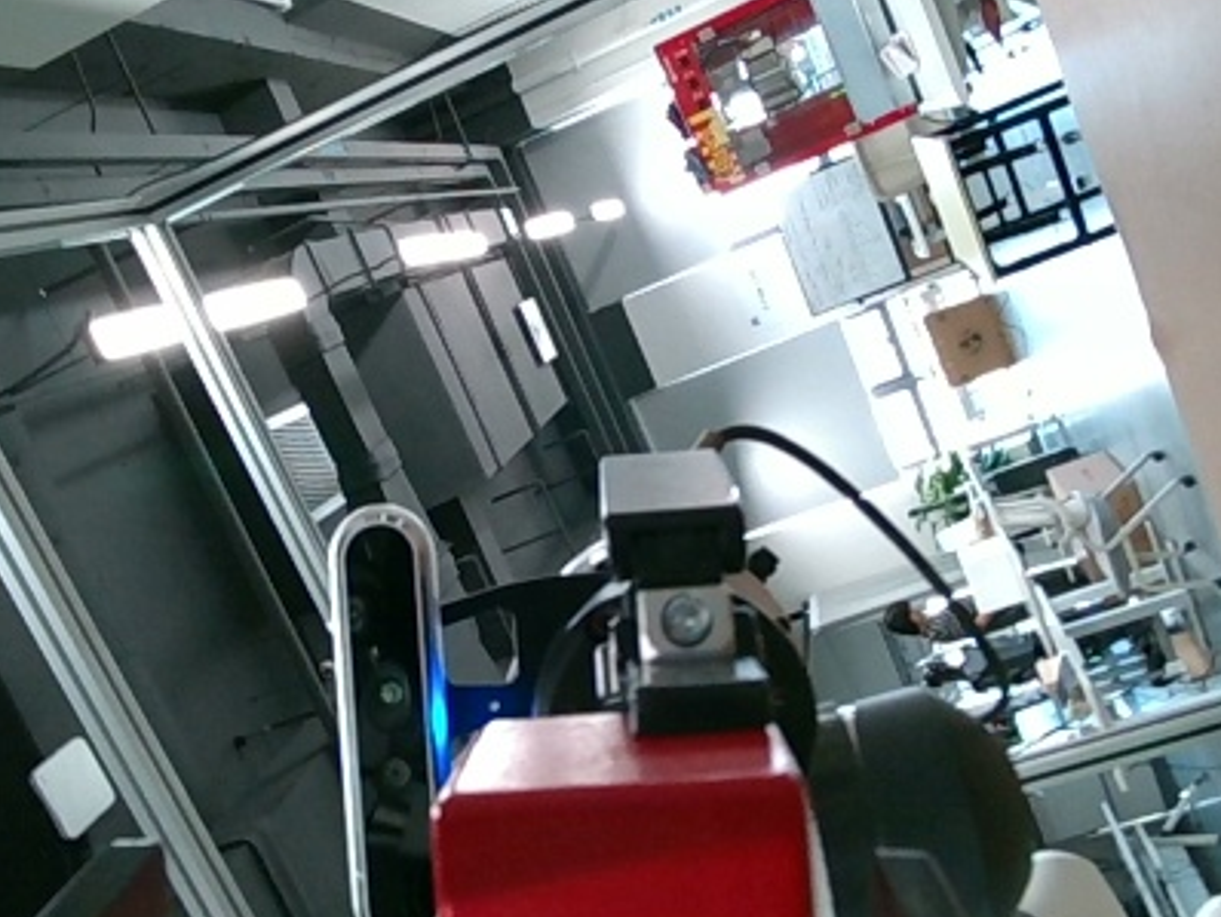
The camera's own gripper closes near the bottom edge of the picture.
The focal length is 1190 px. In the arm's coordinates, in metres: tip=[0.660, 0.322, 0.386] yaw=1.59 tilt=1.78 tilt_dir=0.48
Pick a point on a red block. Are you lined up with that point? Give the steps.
Red block: pixel (624, 878)
Where the gripper would land if it went straight down: (531, 878)
Gap right in the picture ≈ 0.007 m
Gap up in the picture ≈ -0.001 m
Picture right, in the arm's axes = (cos(yaw), sin(yaw)) = (cos(1.59), sin(1.59)) = (-0.019, 1.000)
Picture up, in the arm's axes = (-sin(yaw), cos(yaw)) = (-1.000, -0.019)
Move = gap right * picture right + gap up * picture up = 0.007 * (-0.019, 1.000) + (-0.001) * (-1.000, -0.019) = (0.001, 0.007) m
New position = tip + move = (0.660, 0.322) + (0.001, 0.007) = (0.661, 0.329) m
Length of the move = sqrt(0.001^2 + 0.007^2) = 0.007 m
Lined up (within 0.02 m)? 0.007 < 0.02, so yes
